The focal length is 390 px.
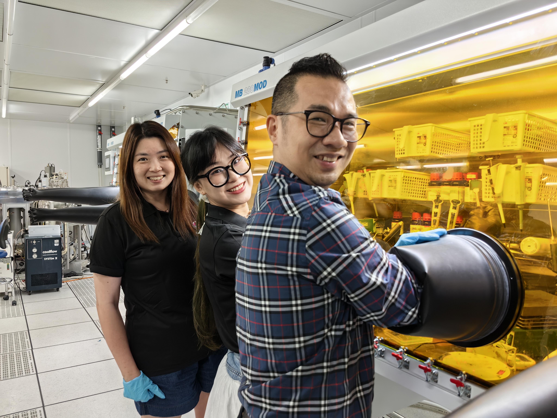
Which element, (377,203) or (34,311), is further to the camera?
(34,311)

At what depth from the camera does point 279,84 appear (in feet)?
3.67

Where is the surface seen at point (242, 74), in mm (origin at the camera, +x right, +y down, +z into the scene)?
(-565, -2083, 6043)

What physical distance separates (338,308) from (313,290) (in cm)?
8

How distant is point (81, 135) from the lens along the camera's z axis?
1123 cm

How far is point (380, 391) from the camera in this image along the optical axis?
64.6 inches

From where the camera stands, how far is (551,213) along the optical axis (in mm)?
1267

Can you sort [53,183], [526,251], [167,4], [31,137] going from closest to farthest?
[526,251]
[167,4]
[53,183]
[31,137]

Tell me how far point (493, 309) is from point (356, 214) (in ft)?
3.87

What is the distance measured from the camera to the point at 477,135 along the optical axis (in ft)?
4.81

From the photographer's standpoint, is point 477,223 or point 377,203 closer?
point 477,223

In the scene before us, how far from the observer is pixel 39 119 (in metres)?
10.4

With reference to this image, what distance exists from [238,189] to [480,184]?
963 mm

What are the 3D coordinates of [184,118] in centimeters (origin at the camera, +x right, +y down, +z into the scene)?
(-96, -92, 397)

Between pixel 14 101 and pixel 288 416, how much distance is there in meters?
9.80

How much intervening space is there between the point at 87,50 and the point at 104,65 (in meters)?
0.61

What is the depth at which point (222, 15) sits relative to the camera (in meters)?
4.04

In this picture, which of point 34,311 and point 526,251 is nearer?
point 526,251

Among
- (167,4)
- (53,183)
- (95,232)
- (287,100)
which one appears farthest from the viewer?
(53,183)

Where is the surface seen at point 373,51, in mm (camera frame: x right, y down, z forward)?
(363, -603, 1490)

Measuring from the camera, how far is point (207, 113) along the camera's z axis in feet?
13.4

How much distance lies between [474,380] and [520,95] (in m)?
0.98

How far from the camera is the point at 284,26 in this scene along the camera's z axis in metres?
4.30
